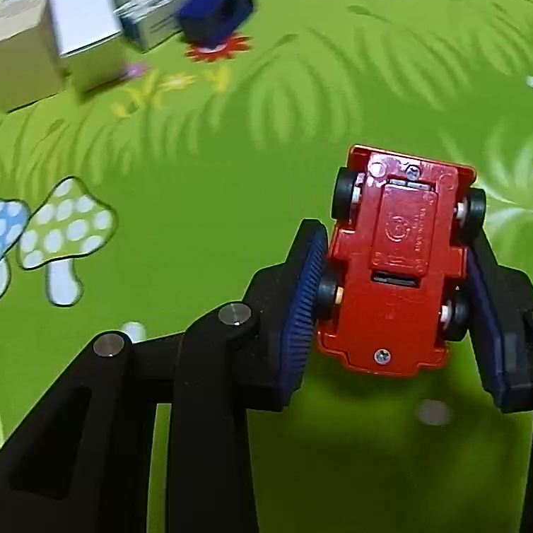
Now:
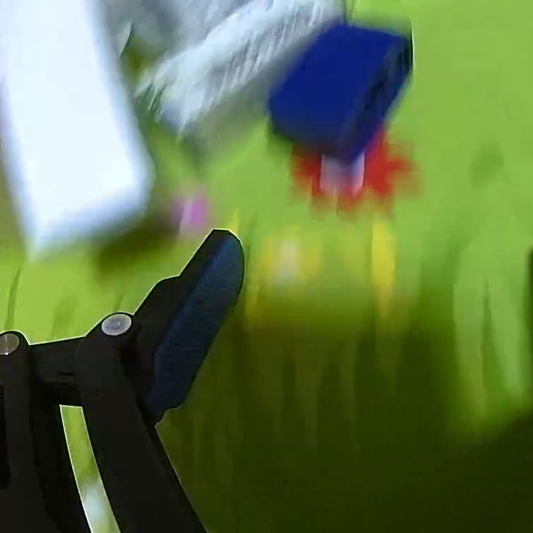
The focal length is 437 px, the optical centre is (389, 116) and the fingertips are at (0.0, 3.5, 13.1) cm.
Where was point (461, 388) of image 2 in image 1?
[248, 128]
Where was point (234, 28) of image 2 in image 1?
out of view
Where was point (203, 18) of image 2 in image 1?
out of view
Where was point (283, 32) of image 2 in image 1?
out of view
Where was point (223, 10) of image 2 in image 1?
out of view
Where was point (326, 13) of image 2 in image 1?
out of view
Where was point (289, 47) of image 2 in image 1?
out of view
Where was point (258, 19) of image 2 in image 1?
out of view
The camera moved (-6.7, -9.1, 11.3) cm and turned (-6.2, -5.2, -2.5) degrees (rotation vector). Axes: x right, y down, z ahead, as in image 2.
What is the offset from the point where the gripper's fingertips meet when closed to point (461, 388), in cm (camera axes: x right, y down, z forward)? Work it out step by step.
Match in image 1: (248, 128)
Lens distortion: too large to triangulate
Depth by eye ~ 9.5 cm
Right of the camera ~ 1.8 cm
Down from the camera ~ 7.0 cm
From the fingertips = (right, down, depth) - fingertips = (1.8, 7.0, 9.5) - (0.0, 3.5, 13.1) = (1.8, 3.5, -3.6) cm
Would the fingertips close on that exact spot? no
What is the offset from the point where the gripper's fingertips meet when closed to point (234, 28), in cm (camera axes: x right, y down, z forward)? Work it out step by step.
Match in image 1: out of view, so can't triangulate
Depth by eye ~ 14.2 cm
Right of the camera ~ -5.4 cm
Down from the camera ~ -3.0 cm
From the fingertips = (right, down, depth) - fingertips = (-5.4, -3.0, 14.2) - (0.0, 3.5, 13.1) = (-5.4, -6.5, 1.1) cm
Would the fingertips close on that exact spot? no
